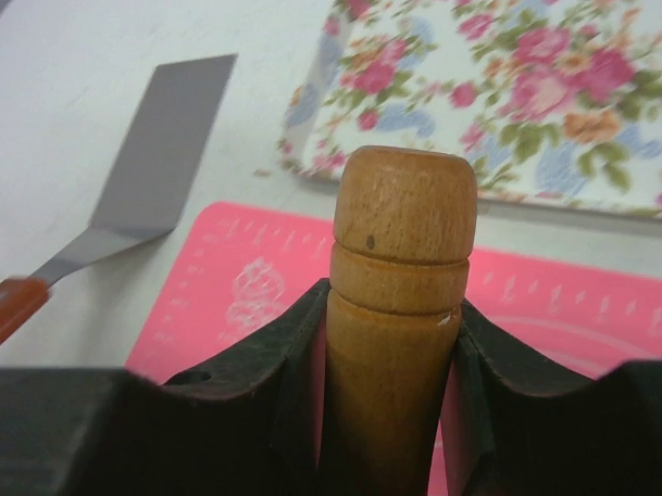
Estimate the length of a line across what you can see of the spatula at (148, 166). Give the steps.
True size ≈ 20.9 cm
Opposite edges: (5, 340), (233, 65)
Apparent size = sqrt((233 - 5)^2 + (340 - 65)^2) = 357 px
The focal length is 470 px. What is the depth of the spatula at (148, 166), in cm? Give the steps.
Distance = focal length * true size / apparent size = 470 * 20.9 / 357 = 27.5 cm
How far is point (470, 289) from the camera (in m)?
0.21
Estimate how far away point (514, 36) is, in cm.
25.7
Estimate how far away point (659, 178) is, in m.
0.20
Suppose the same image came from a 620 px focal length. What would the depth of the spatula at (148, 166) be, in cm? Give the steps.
Distance = focal length * true size / apparent size = 620 * 20.9 / 357 = 36.3 cm
